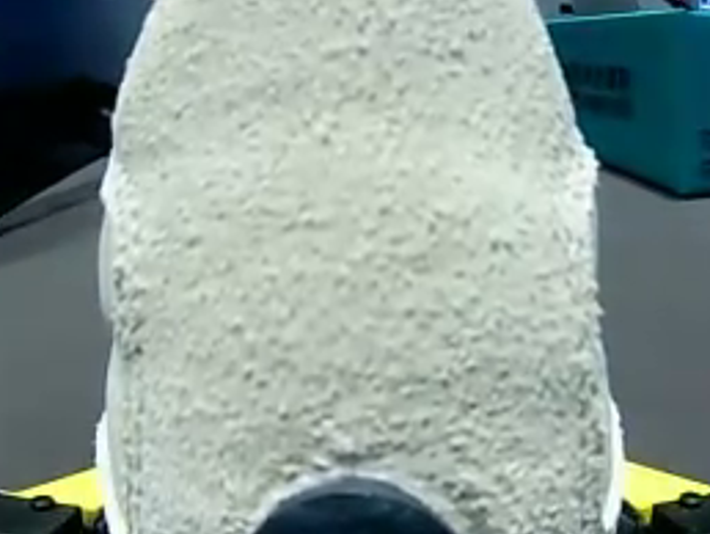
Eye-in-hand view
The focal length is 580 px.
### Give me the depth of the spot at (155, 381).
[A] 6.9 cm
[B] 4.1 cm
[A]

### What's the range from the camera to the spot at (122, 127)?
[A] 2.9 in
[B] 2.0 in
[A]

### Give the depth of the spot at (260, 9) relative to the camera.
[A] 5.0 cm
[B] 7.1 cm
[B]

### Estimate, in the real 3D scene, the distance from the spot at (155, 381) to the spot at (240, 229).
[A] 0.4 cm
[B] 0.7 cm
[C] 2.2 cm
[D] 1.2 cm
[C]

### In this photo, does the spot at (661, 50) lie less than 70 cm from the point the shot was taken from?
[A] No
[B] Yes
[B]

